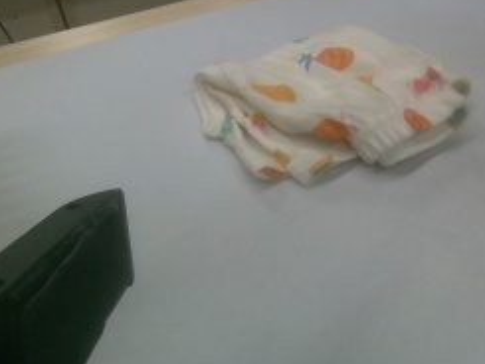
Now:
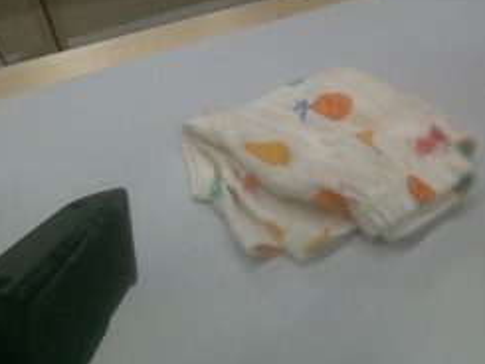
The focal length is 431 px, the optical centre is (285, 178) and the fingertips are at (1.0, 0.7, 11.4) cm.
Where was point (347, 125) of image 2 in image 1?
[349, 73]
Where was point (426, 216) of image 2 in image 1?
[422, 145]
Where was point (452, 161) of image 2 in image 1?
[446, 96]
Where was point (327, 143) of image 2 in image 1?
[330, 87]
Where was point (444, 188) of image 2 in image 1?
[439, 120]
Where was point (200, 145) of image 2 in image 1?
[212, 91]
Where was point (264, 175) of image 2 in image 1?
[271, 109]
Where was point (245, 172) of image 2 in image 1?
[253, 110]
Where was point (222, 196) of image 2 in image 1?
[232, 132]
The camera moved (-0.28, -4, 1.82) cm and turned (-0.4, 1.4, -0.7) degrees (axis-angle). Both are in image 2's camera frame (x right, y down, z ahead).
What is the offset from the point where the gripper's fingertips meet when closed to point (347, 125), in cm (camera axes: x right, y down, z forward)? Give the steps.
Match in image 1: (349, 73)
Lens distortion: small
With the camera's turn undone = (349, 73) rotated by (0.4, -1.4, 0.7) degrees = (340, 71)
Disparity in y = 71 - 125 = -54 px
Pixels from centre = 71 - 178 = -107 px
Depth = (focal length * move down - pixels from centre * move ahead) / disparity = (431 * (-4) - (-107) * 1.82) / (-54) = (-1724 - (-194.74)) / (-54) = -1529.26 / (-54) = 28.3 cm
Right of the camera = (x - centre x) * depth / focal length = (347 - 285) * 28.3 / 431 = 4.1 cm
Down from the camera = (y - centre y) * depth / focal length = (125 - 178) * 28.3 / 431 = -3.5 cm
From the fingertips = (right, down, depth) - fingertips = (4.1, -3.5, 28.3) - (1.0, 0.7, 11.4) = (3.1, -4.2, 16.9) cm
Between the fingers? no
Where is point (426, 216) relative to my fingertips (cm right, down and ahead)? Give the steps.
Match in image 1: (422, 145)
Lens distortion: small
With the camera's turn undone = (422, 145) rotated by (0.4, -1.4, 0.7) degrees = (411, 144)
Disparity in y = 144 - 216 = -72 px
Pixels from centre = 144 - 178 = -34 px
Depth = (focal length * move down - pixels from centre * move ahead) / disparity = (431 * (-4) - (-34) * 1.82) / (-72) = (-1724 - (-61.88)) / (-72) = -1662.12 / (-72) = 23.1 cm
Right of the camera = (x - centre x) * depth / focal length = (426 - 285) * 23.1 / 431 = 7.6 cm
Down from the camera = (y - centre y) * depth / focal length = (216 - 178) * 23.1 / 431 = 2.0 cm
From the fingertips = (right, down, depth) - fingertips = (7.6, 2.0, 23.1) - (1.0, 0.7, 11.4) = (6.6, 1.3, 11.7) cm
Between the fingers? no
